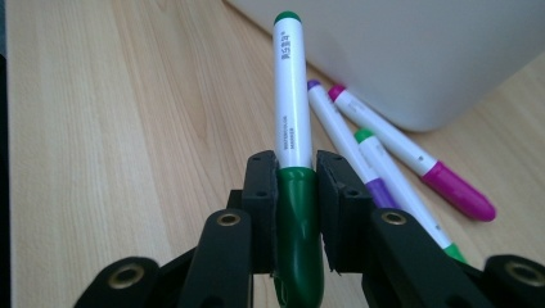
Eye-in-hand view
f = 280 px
Guess how far point (199,222) is from the lens. Report lengths in centimetres.
=> 17.1 centimeters.
From the camera's viewpoint, is point (256,179) closer in than the magenta-capped pen near (411,159)? True or false?
=> True.
How far are the magenta-capped pen near (411,159) and the white-barrelled marker pen near (292,109) from each other, in centimetres?
=> 11.2 centimeters.
Depth estimate for the purple-capped pen near (341,137), please. Report lengths in centimetres.
=> 18.9 centimeters.
Measured from the camera, is the white-barrelled marker pen near (292,109) farther than the white plastic bin near (417,51)? True or false?
=> False.
How far away from the viewer does point (294,211) sit, in centimetres?
=> 9.2 centimeters.
